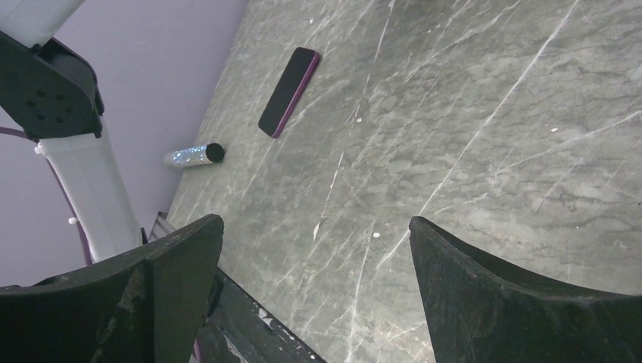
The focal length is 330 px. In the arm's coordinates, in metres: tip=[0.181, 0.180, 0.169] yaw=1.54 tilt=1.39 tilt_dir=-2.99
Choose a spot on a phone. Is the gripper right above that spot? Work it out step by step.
Phone: pixel (303, 60)
Spot straight below the gripper: (468, 268)
Offset right in the image ≈ -0.184 m
Offset up in the image ≈ 0.334 m
Image right, in the arm's axes = (cos(yaw), sin(yaw)) = (cos(1.54), sin(1.54)) = (0.031, 1.000)
Image up, in the arm's axes = (-sin(yaw), cos(yaw)) = (-1.000, 0.031)
Move = offset right · image right + offset up · image up = -0.184 · (0.031, 1.000) + 0.334 · (-1.000, 0.031) = (-0.340, -0.174) m
New position = tip + move = (0.181, 0.180) + (-0.340, -0.174) = (-0.159, 0.006) m
Distance to move = √((-0.340)² + (-0.174)²) = 0.382 m
Lined up (within 0.02 m)? 0.382 ≥ 0.02, so no
